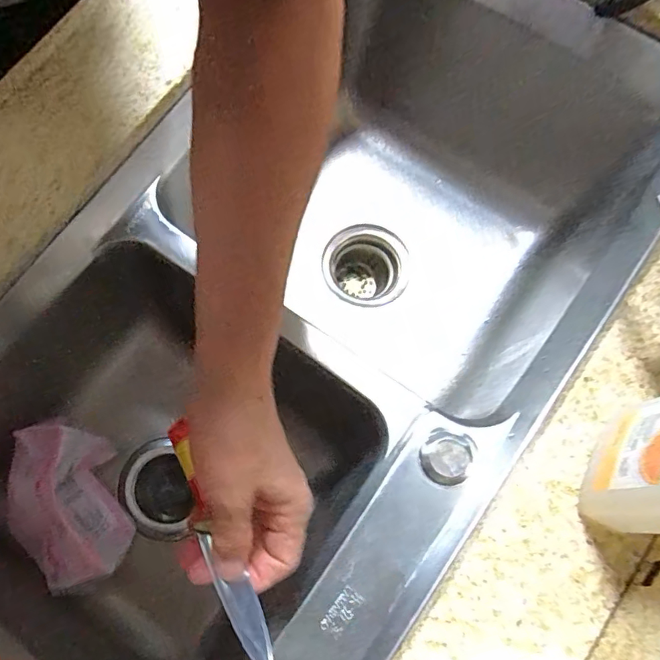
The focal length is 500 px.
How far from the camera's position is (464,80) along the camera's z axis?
1.954 ft

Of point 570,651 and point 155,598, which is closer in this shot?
point 570,651

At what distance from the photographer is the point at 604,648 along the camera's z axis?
315 mm

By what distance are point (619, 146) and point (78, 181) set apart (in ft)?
1.628

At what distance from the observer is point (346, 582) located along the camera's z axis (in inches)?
13.09

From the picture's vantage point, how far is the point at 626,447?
0.337 metres

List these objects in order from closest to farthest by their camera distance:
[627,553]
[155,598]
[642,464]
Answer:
[642,464] < [627,553] < [155,598]

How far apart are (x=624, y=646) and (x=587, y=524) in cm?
7.4

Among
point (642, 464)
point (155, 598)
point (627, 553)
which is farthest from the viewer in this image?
point (155, 598)

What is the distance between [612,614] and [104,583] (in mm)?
407

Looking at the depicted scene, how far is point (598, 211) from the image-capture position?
59.4 cm

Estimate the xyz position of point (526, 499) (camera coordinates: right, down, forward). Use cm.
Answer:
(12.6, 11.8, 34.9)

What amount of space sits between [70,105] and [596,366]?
1.452 feet

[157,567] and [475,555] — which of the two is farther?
[157,567]

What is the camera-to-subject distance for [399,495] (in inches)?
14.52

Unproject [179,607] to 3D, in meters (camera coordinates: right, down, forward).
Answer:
(-0.146, 0.271, 0.424)

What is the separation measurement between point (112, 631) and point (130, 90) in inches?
18.52

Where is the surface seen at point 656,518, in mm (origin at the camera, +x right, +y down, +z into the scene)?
(182, 114, 313)

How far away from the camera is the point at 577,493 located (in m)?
0.357

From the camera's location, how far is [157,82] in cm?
42.6

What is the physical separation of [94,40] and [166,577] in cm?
48.4

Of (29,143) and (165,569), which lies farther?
(165,569)

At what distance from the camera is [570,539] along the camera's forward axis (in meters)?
0.344
